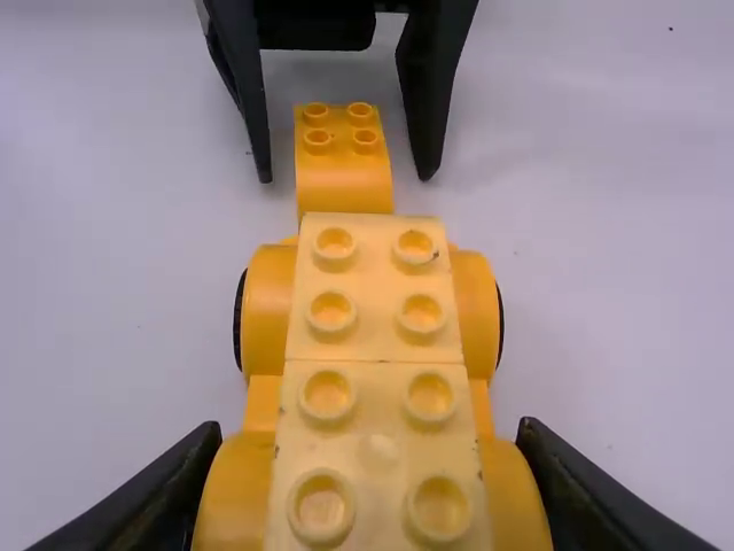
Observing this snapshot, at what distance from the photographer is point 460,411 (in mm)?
74

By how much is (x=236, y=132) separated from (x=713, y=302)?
18.9 cm

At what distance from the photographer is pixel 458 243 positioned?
0.16m

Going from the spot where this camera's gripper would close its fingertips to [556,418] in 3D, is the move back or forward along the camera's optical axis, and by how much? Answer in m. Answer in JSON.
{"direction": "forward", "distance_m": 0.026}

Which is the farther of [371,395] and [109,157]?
[109,157]

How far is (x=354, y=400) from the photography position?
72 millimetres

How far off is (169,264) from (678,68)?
29.0 centimetres

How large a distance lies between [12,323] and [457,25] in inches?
6.55

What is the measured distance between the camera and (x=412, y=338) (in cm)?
8.1

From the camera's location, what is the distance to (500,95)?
0.725 ft

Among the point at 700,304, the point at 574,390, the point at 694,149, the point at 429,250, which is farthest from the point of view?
the point at 694,149

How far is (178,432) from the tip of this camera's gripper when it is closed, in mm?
51

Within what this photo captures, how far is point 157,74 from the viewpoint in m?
0.21

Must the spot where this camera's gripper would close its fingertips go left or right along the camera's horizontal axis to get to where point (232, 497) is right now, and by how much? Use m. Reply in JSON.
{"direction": "left", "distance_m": 0.022}

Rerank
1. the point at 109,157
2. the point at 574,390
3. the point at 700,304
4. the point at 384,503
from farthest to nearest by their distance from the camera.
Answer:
the point at 109,157
the point at 700,304
the point at 574,390
the point at 384,503

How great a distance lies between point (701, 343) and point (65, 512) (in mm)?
179

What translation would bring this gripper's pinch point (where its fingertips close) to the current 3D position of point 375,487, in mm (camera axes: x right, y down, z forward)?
(0, -5, -29)

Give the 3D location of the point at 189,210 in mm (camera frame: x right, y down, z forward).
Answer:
(-63, -25, 158)

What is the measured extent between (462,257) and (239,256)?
0.250 feet

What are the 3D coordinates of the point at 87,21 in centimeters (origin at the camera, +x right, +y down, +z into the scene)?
(-15.0, -13.9, 23.8)

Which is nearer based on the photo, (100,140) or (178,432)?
(178,432)

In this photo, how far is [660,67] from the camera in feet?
0.83

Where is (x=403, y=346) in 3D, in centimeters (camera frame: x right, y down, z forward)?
(0.6, 1.2, 8.0)

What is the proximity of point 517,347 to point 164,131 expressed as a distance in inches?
6.33

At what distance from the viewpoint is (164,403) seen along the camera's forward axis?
116 mm

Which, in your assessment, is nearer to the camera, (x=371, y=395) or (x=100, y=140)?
(x=371, y=395)

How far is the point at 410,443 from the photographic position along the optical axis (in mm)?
70
